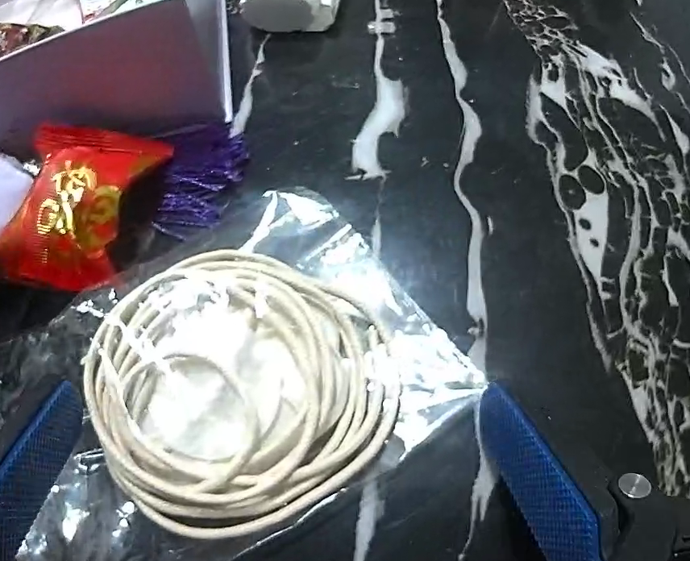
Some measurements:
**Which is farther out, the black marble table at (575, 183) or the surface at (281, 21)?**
The surface at (281, 21)

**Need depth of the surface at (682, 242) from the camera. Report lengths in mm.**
138 millimeters

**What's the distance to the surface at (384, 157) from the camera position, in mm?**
164 millimeters

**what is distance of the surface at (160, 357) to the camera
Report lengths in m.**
0.123 meters

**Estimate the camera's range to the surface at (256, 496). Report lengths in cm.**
10.6 centimeters

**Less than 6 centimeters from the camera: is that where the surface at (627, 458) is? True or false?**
False

